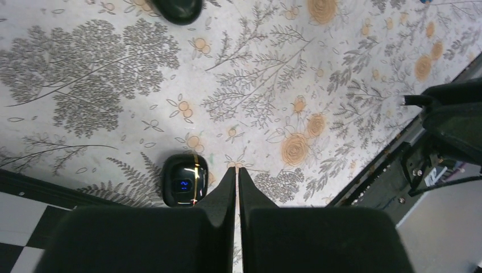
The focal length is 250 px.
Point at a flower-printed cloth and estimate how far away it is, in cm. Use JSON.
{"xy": [261, 87], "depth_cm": 26.7}
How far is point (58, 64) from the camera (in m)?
0.188
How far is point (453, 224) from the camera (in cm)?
52.8
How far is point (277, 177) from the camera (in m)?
0.300
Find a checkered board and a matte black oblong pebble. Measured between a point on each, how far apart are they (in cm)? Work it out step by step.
Checkered board: pixel (30, 217), depth ≈ 18.3 cm
Matte black oblong pebble: pixel (179, 11), depth ≈ 20.0 cm
Offset across the image ≈ 19.7 cm
Depth offset = 20.0 - 18.3 = 1.7 cm
Total distance = √(offset across the image² + depth offset²) = √(19.7² + 1.7²) = 19.8 cm
